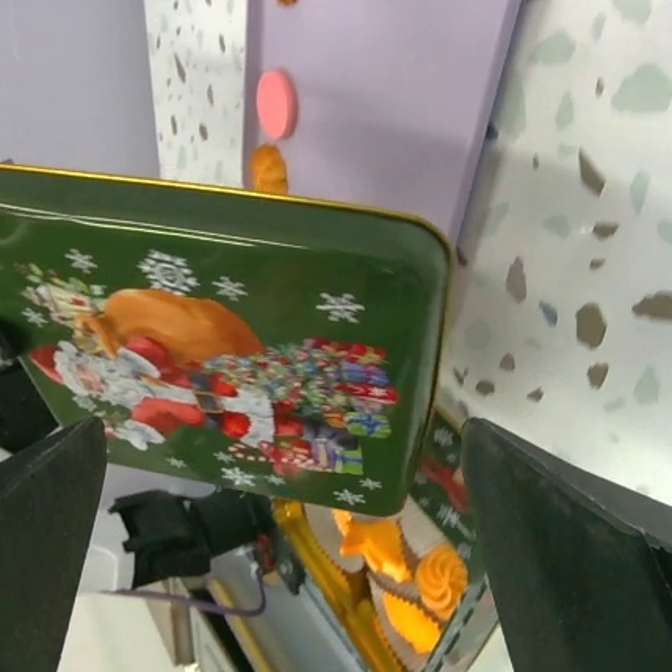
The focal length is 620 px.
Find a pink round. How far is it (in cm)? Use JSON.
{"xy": [278, 94], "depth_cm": 40.2}
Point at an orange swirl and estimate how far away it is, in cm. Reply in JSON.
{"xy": [440, 574], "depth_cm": 34.2}
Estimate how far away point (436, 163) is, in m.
0.302
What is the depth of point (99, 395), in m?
0.259
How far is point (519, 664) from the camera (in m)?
0.113
